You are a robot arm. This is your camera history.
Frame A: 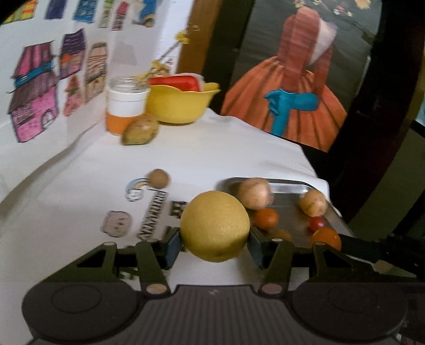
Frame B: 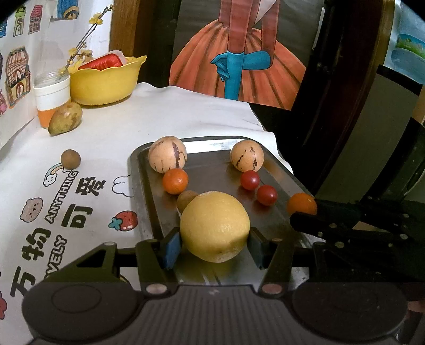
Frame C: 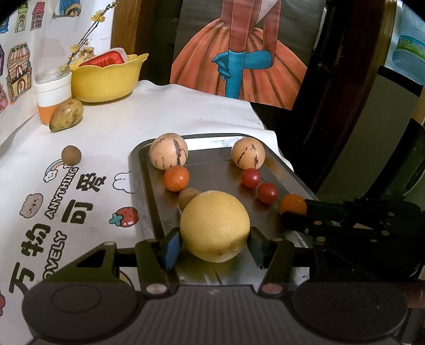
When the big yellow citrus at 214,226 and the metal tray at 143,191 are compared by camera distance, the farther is the metal tray.
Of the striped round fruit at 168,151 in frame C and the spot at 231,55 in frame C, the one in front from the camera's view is the striped round fruit at 168,151 in frame C.
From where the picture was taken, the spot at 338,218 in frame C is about 0.174 m away.
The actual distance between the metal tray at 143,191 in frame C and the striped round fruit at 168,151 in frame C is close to 0.053 m.
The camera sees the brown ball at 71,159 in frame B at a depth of 0.205 m.
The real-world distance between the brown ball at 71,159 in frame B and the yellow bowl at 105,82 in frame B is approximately 0.211 m.
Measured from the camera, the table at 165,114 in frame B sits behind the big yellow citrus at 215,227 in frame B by 0.253 m.
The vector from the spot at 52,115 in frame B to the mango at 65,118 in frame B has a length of 0.052 m.
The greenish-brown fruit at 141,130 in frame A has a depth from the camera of 0.319 m.
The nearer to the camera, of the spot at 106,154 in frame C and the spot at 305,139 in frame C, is the spot at 106,154 in frame C.
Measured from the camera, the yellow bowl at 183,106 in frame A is 0.396 m away.
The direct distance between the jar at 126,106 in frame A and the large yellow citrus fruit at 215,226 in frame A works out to 0.300 m.
